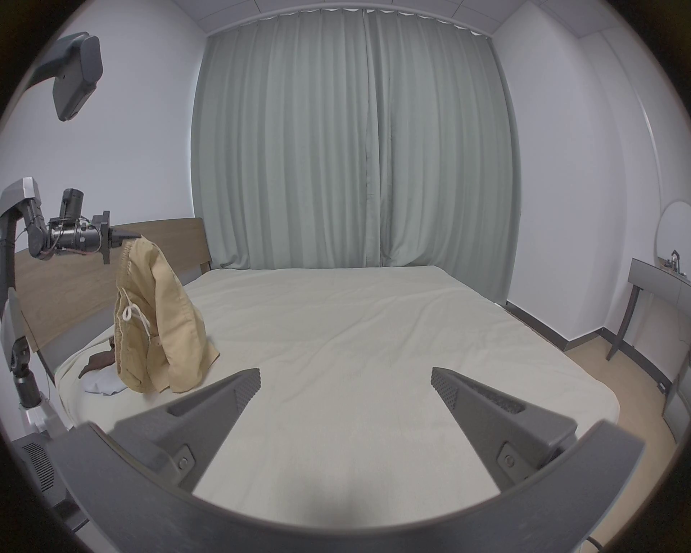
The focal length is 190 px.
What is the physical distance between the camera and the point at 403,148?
1173mm

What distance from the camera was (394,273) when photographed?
4.214ft

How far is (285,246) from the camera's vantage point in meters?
1.47

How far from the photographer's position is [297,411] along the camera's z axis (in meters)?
0.34

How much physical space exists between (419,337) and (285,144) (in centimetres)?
154.4

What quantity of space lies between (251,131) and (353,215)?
1.08 m

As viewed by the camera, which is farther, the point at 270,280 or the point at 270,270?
the point at 270,270

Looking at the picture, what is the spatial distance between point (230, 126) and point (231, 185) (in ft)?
1.70

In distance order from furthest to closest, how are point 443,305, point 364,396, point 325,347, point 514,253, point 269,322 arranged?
1. point 514,253
2. point 443,305
3. point 269,322
4. point 325,347
5. point 364,396

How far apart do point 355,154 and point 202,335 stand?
55.89 inches

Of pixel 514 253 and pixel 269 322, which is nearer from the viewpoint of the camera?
pixel 269 322

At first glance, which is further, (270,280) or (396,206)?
(396,206)

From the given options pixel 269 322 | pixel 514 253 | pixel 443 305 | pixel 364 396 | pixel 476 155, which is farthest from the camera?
pixel 514 253

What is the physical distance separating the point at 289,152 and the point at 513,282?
220.4 centimetres

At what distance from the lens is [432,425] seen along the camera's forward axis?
28.6cm

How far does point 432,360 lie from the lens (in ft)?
1.52

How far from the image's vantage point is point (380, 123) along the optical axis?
3.620 ft

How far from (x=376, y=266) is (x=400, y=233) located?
318mm

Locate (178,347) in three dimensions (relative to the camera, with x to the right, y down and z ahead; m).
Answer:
(-0.417, 0.176, 0.351)

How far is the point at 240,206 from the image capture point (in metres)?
1.36

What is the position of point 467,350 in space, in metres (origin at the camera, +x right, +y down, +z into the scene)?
(0.375, 0.224, 0.486)

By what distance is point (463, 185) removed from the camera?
122.6 cm

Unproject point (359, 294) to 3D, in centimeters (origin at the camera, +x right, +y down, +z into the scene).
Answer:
(7.3, 8.9, 94.2)
